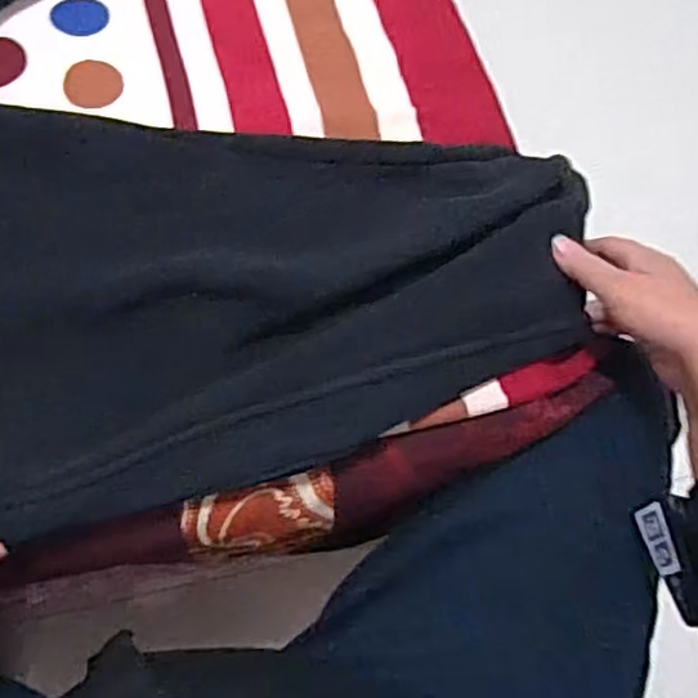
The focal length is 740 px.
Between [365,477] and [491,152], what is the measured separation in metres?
0.23

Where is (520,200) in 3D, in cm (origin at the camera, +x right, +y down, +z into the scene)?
(10.7, -9.9, 49.7)

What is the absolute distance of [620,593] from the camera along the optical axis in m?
0.50

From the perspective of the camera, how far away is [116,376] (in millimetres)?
430

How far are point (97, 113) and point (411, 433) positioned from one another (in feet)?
0.97

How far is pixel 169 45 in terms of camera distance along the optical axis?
1.630 ft

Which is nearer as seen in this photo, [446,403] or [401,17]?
[446,403]

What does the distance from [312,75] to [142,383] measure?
9.68 inches

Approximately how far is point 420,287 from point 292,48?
0.20 m

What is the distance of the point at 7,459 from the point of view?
412 millimetres

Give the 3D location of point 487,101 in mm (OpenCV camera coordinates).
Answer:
(97, -183, 551)

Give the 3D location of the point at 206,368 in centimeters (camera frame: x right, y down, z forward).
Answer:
(-8.6, 1.0, 43.5)

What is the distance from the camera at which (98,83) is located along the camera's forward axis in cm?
48.3

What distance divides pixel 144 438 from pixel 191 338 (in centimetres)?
6.5

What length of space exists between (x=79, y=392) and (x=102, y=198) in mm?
129

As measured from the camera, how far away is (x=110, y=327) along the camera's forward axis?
1.438 ft

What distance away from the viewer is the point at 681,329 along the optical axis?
45.7 cm

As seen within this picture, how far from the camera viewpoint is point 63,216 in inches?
17.85

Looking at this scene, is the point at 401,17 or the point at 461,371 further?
the point at 401,17

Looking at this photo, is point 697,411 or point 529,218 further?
point 529,218

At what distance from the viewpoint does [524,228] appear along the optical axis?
0.50m
